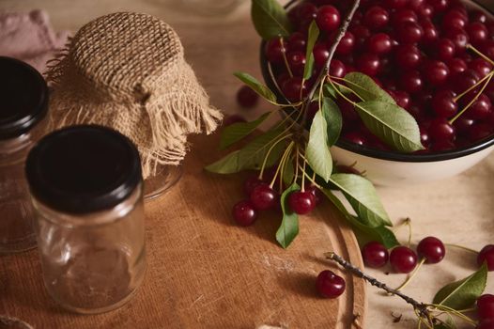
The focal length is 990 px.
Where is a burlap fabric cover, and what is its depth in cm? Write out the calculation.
Pixel: (131, 86)
Edges: (68, 48), (208, 133)
Size in the image = sqrt((208 - 68)^2 + (133 - 48)^2) = 164 px
Actual size ≈ 10.7 cm
Depth = focal length * actual size / size in the image = 990 * 10.7 / 164 = 64.6 cm
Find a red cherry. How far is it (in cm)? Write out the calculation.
Pixel: (330, 284)
Edges: (317, 276), (342, 292)
Size in the image = sqrt((342 - 317)^2 + (292 - 276)^2) = 30 px
Actual size ≈ 2.0 cm
Depth = focal length * actual size / size in the image = 990 * 2.0 / 30 = 66.0 cm
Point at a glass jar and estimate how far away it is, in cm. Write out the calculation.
Pixel: (89, 217)
Edges: (80, 127), (99, 311)
Size in the image = sqrt((99 - 80)^2 + (311 - 127)^2) = 185 px
Actual size ≈ 11.1 cm
Depth = focal length * actual size / size in the image = 990 * 11.1 / 185 = 59.4 cm
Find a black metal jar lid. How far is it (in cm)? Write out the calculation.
Pixel: (83, 169)
Edges: (26, 174), (140, 164)
Size in the image = sqrt((140 - 26)^2 + (174 - 164)^2) = 114 px
Actual size ≈ 6.6 cm
Depth = focal length * actual size / size in the image = 990 * 6.6 / 114 = 57.3 cm
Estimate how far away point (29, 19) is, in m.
0.847
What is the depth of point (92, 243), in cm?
66.2
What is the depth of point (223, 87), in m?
0.853
